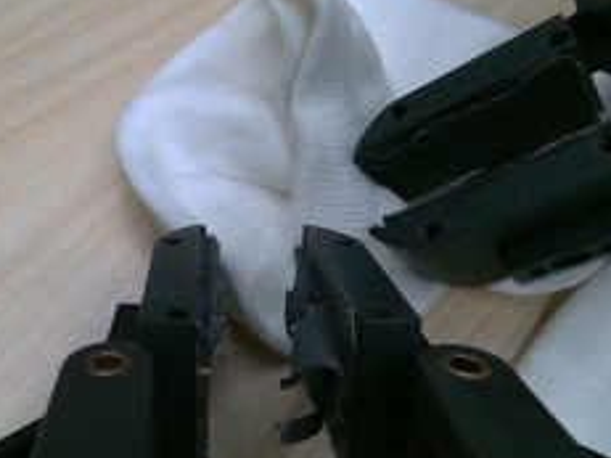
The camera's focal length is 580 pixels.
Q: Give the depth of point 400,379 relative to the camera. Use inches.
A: approx. 2.9 inches
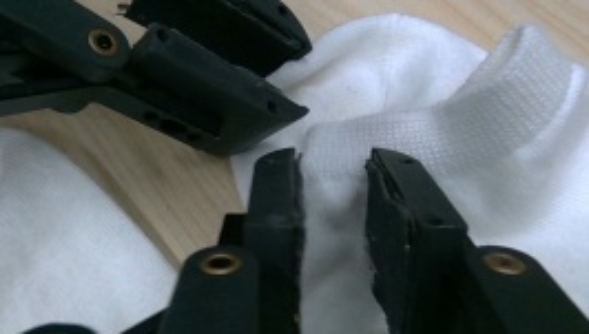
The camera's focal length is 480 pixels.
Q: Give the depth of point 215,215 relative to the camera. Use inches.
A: approx. 4.7 inches
